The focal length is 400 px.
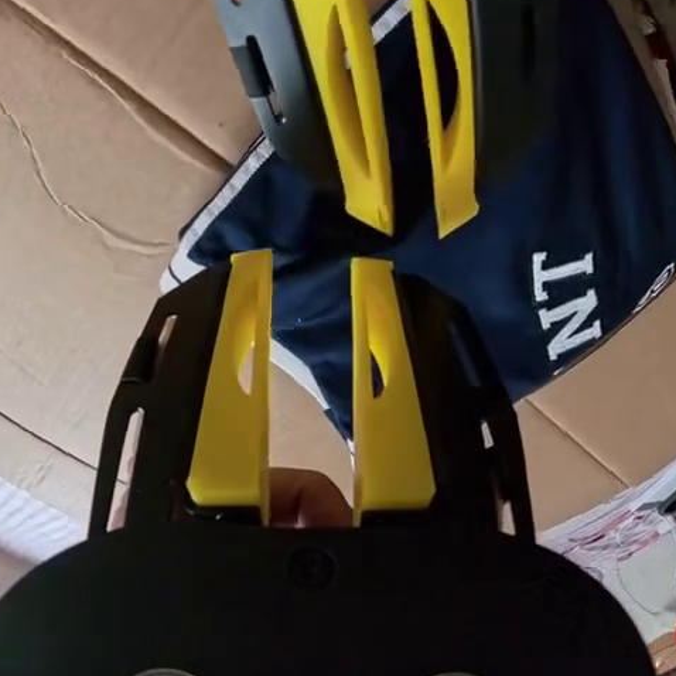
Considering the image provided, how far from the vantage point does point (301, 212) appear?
275mm

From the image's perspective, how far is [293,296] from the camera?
0.317 m

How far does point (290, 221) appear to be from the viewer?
0.914ft

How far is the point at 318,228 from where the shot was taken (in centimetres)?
28.5

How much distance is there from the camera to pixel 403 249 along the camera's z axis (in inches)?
11.85

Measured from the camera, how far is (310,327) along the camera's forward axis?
0.352 m
